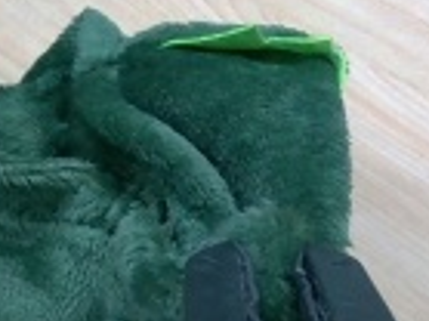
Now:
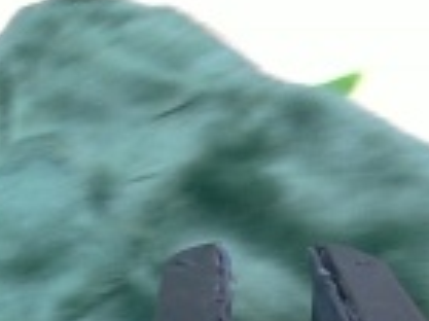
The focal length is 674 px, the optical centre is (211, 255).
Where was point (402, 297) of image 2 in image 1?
on the gripper
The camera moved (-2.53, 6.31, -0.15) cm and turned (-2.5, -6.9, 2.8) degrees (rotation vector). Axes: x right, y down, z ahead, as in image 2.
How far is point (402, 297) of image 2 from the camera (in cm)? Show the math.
Same point in image 1: it moves with the camera, so can't triangulate
Estimated depth ≈ 8.2 cm
